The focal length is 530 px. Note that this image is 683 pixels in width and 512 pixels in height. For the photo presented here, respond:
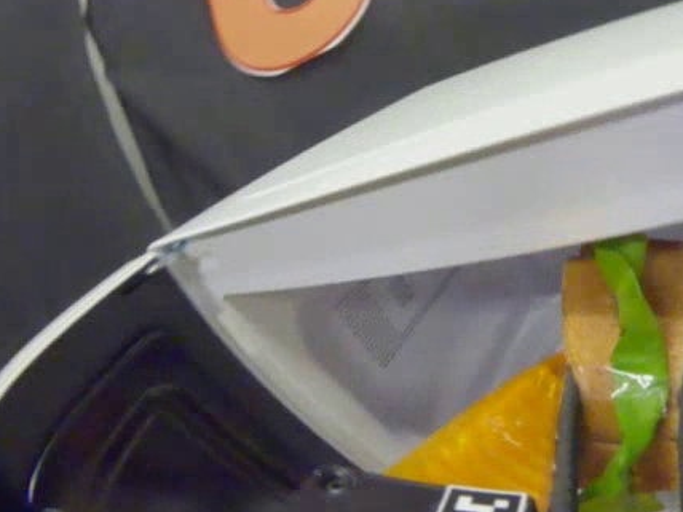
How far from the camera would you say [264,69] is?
57.0 cm

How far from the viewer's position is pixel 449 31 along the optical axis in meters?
0.43

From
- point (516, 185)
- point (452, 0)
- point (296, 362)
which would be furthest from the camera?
point (452, 0)

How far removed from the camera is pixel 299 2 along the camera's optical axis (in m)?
0.52

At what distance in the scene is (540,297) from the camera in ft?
1.24

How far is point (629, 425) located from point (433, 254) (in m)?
0.07

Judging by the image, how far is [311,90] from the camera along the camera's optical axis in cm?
55.2

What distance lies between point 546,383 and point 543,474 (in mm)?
40

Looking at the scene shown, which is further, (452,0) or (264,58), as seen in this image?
(264,58)

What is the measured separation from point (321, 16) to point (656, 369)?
520mm

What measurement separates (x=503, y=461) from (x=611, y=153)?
0.247ft

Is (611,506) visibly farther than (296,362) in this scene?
No

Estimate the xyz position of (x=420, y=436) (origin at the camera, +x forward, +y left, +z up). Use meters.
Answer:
(0.278, -0.033, -0.116)

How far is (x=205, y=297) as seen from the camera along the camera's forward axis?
207mm

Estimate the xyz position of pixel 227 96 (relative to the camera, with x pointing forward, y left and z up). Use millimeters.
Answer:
(607, 159, 204)

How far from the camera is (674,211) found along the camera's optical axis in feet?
0.25

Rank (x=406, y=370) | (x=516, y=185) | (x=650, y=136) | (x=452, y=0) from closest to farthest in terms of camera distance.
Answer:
(x=650, y=136) < (x=516, y=185) < (x=406, y=370) < (x=452, y=0)

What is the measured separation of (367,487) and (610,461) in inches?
2.50

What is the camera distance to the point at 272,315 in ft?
0.75

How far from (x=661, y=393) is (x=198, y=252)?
16.0cm

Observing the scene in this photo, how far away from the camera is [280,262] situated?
157 mm

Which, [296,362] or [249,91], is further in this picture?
[249,91]

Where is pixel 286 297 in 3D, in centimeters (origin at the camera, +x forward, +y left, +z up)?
(23.7, 2.7, -2.2)
